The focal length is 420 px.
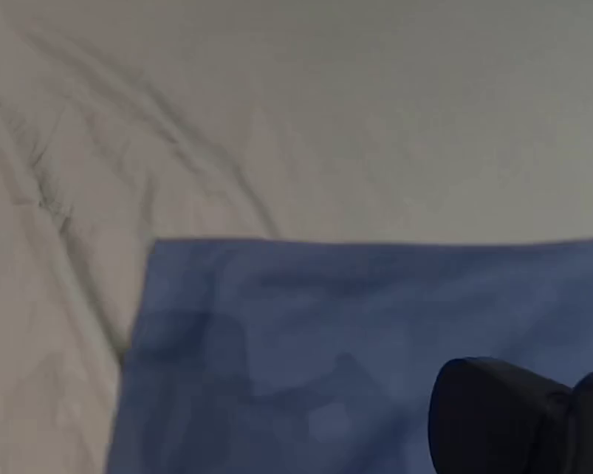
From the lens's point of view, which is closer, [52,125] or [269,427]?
[269,427]

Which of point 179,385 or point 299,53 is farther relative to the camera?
point 299,53

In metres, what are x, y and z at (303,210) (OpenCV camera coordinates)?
(0.004, -0.015, 0.231)

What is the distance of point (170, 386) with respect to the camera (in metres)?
0.171

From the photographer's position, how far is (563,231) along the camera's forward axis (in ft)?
0.768

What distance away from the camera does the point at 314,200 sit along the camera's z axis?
234 mm

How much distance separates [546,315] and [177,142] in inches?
9.35

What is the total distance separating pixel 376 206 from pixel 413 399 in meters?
0.106

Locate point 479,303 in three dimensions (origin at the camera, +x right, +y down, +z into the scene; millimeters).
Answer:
(94, 36, 205)

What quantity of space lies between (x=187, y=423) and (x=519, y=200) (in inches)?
8.77

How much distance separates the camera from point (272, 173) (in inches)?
9.57

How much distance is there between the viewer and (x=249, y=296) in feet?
0.651

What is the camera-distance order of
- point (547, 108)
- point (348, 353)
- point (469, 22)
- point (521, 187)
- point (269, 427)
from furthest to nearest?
point (469, 22)
point (547, 108)
point (521, 187)
point (348, 353)
point (269, 427)

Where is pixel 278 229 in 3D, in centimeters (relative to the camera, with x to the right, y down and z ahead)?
(-0.9, -0.4, 22.2)

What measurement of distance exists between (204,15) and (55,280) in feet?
0.920

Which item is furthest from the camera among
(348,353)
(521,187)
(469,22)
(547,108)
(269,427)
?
(469,22)

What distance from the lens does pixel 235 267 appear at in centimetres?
20.6

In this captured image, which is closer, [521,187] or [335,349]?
[335,349]

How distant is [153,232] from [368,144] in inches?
5.59

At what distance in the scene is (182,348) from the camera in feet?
0.592

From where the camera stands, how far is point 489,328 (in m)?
0.197

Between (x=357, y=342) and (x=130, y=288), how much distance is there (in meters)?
0.110

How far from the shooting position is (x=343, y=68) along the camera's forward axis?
0.306 metres
